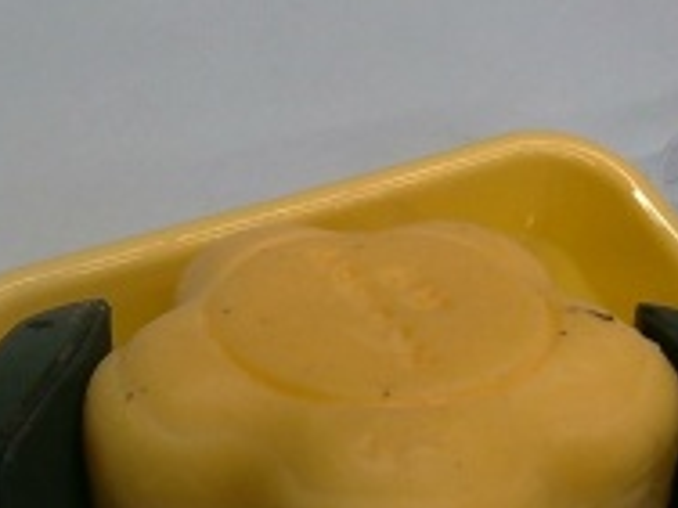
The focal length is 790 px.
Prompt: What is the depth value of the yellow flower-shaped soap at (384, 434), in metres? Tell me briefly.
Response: It's 0.066 m away.

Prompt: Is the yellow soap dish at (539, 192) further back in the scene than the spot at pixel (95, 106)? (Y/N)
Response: N

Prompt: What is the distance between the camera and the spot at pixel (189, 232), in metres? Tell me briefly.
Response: It's roughly 0.127 m from the lens.

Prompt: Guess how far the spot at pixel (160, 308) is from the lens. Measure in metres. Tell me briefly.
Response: Close to 0.129 m.

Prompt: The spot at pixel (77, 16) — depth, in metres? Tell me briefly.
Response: Around 0.209 m.

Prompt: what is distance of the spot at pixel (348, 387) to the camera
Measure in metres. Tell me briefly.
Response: 0.069 m or so.

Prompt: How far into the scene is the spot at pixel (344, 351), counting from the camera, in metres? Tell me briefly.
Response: Roughly 0.073 m.

